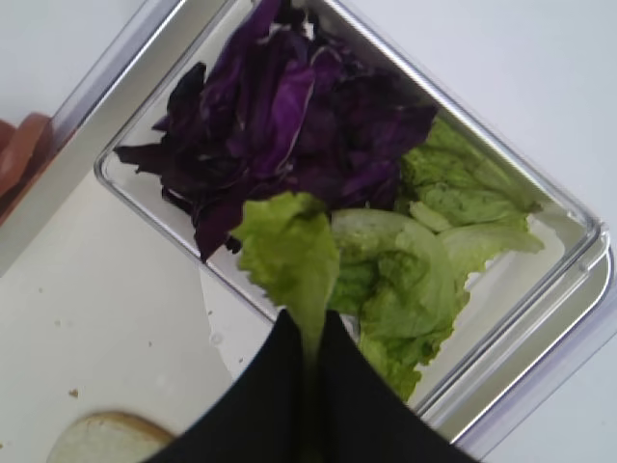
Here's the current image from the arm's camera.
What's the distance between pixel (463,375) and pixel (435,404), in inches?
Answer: 0.9
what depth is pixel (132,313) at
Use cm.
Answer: 27.4
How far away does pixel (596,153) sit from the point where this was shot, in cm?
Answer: 25.3
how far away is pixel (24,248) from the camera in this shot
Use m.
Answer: 0.273
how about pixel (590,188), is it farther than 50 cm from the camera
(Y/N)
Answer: N
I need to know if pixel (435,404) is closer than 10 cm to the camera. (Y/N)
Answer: N
